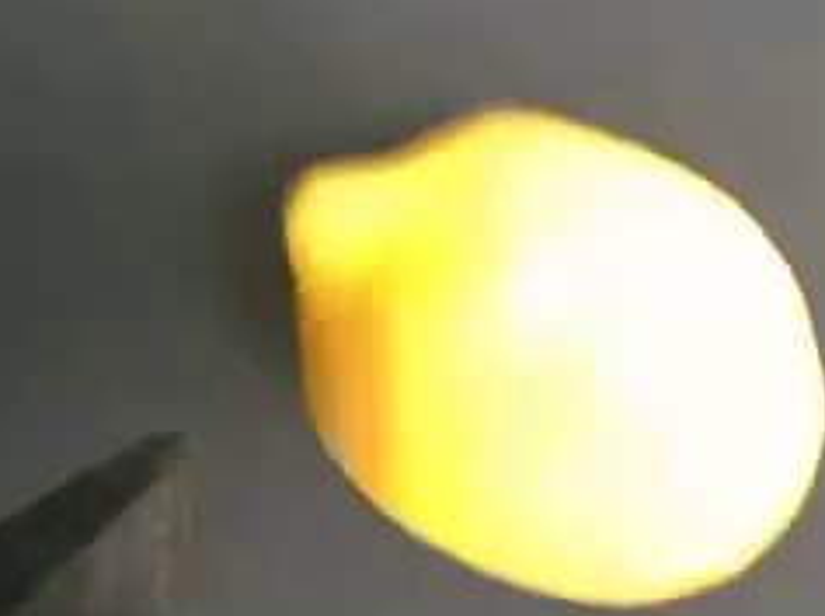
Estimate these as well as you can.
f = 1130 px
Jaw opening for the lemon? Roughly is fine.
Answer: 2 inches
